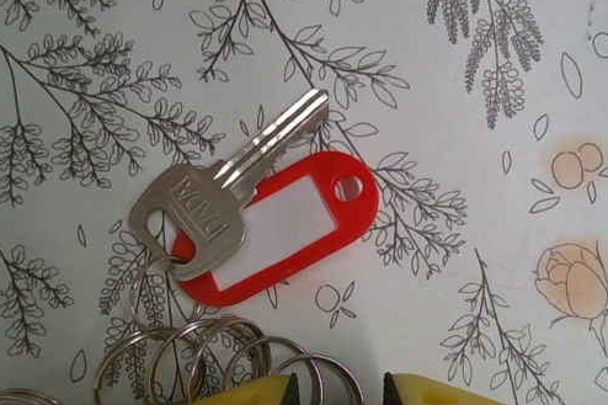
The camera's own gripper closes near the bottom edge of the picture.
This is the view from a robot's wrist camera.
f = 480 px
Relative to the gripper, the silver blade located at x=246, y=168 is on the left.
Horizontally, the silver key located at x=204, y=201 is offset from the gripper to the left.
Relative to where the gripper currently aims, the red tag located at x=314, y=207 lies 0.6cm to the left and 2.6cm up.
Along the gripper's pointing direction, the silver key located at x=204, y=201 lies ahead of the fingertips by 3.1cm.
In end-effector coordinates, the vertical delta from the gripper's pointing axis to the silver key located at x=204, y=201 is 2.8cm up.
The forward offset of the red tag located at x=314, y=207 from the gripper's fingertips along the approach axis is 3.2cm.
Looking down the gripper's axis, the fingertips are behind the silver blade located at x=246, y=168 by 3.6cm.
